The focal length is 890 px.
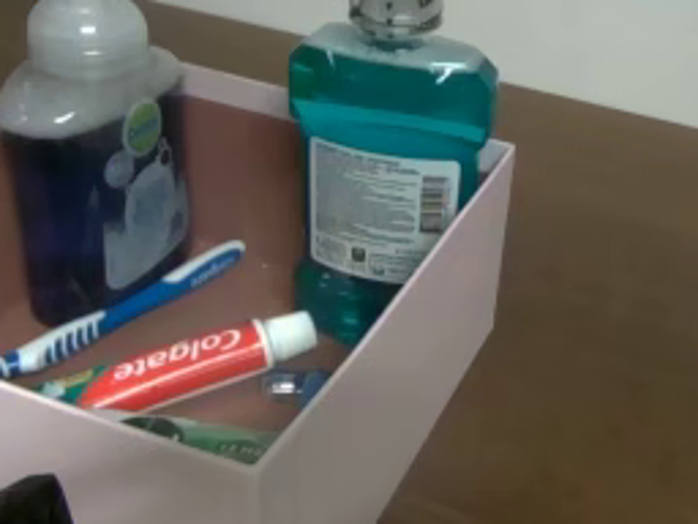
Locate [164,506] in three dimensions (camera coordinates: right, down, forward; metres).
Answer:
(-0.043, 0.059, 0.230)

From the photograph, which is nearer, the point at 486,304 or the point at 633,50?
the point at 486,304

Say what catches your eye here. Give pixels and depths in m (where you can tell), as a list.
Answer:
- red-and-white toothpaste tube [197, 364]: 0.356 m
- clear soap pump bottle [94, 176]
- teal mouthwash bottle [383, 162]: 0.330 m
- blue toothbrush [113, 320]: 0.394 m

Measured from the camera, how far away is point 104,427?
0.223 m

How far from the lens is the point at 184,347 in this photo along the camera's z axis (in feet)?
1.179

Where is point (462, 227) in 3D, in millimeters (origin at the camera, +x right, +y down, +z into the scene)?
(40, -12, 308)

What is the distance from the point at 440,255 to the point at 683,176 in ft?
0.979

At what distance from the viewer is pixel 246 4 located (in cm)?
71.7

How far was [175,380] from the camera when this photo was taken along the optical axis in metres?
0.353

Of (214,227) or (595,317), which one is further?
(214,227)

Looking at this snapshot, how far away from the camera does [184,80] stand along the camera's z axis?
15.59 inches

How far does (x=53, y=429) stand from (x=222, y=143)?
0.196 metres

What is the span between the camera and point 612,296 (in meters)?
0.420

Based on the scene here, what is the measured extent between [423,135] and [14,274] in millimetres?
193

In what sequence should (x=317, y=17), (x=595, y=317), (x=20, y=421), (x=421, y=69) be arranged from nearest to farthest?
(x=20, y=421) < (x=421, y=69) < (x=595, y=317) < (x=317, y=17)

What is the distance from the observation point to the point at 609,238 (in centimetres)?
46.3

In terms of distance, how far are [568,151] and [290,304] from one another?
23.2cm

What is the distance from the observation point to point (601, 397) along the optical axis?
36.0 centimetres
